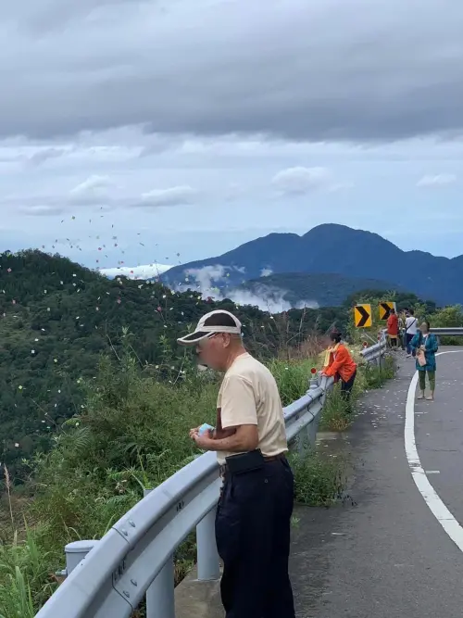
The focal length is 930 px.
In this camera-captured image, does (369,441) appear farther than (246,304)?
No

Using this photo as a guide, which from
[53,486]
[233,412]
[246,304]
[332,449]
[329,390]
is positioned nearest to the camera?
[233,412]

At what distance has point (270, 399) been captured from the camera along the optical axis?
4.78 metres

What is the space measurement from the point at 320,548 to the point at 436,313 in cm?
3943

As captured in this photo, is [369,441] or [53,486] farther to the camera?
[369,441]

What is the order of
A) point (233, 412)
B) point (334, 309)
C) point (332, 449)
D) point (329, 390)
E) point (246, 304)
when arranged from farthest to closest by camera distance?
point (334, 309), point (246, 304), point (329, 390), point (332, 449), point (233, 412)

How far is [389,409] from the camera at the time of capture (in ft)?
57.6

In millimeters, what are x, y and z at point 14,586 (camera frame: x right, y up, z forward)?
(-1143, -1457, 4883)

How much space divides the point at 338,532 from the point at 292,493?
121 inches

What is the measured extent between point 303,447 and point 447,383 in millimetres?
13856

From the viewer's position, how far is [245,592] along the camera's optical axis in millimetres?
4773

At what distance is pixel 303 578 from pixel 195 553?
0.93 m

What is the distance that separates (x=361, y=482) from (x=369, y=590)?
4.06 meters

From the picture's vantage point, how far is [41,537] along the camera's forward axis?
6.89 m

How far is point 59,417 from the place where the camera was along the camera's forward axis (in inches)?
498

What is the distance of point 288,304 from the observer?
18.3m

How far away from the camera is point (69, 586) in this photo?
3348 mm

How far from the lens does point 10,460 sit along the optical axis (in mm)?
19484

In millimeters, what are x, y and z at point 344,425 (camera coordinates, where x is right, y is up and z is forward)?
(1720, -1784, 14180)

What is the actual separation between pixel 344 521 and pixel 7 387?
38732mm

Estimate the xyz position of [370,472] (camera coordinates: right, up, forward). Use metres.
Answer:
(1.62, -1.90, 10.81)

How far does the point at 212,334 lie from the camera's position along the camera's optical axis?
4.79 m

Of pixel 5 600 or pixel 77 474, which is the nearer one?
pixel 5 600
